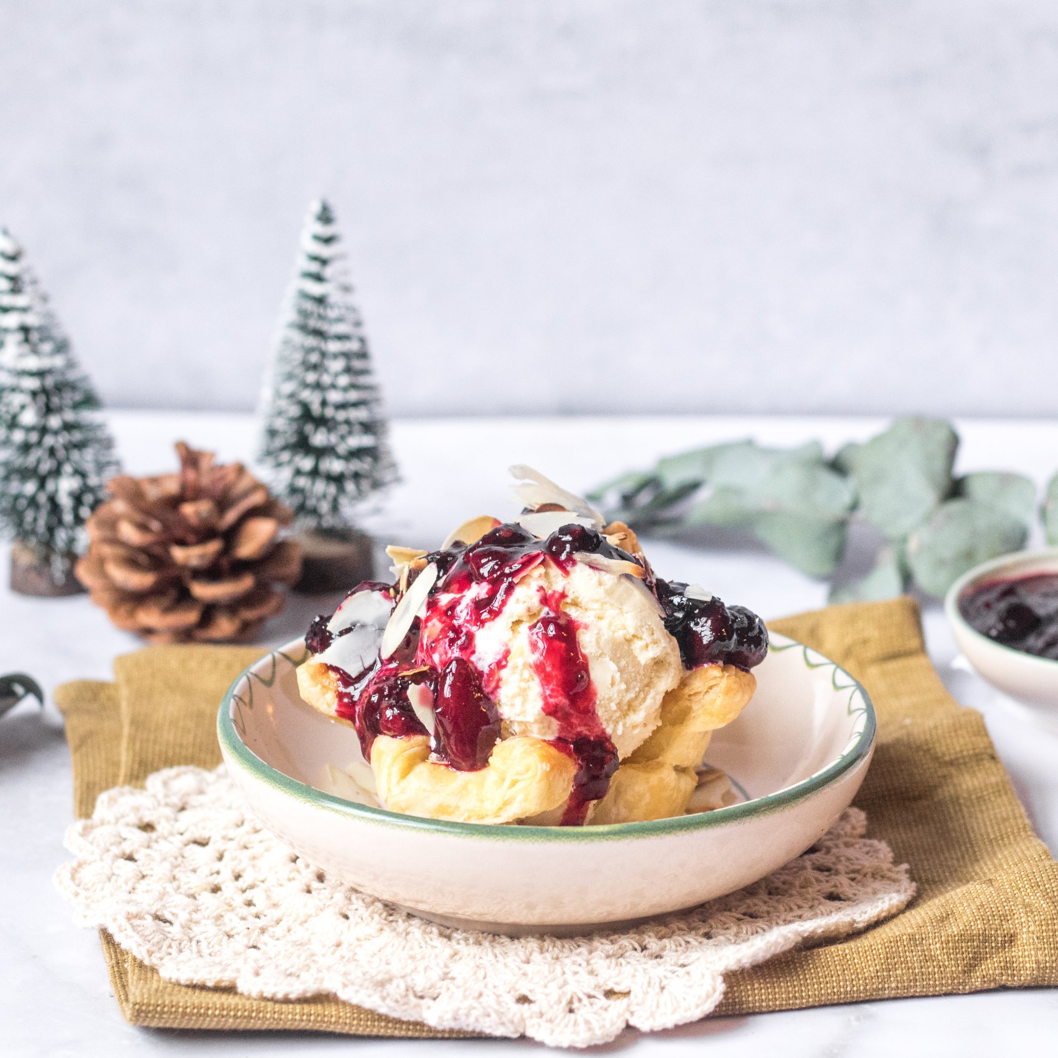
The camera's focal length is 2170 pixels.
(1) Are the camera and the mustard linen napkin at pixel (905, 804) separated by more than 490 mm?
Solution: Yes.
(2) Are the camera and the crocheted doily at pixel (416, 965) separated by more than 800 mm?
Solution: No.
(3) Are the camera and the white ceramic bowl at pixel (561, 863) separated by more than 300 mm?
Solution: Yes.
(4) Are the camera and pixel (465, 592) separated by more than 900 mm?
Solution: No.
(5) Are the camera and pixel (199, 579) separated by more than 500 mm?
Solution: Yes.
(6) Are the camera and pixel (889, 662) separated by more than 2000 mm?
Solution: No.
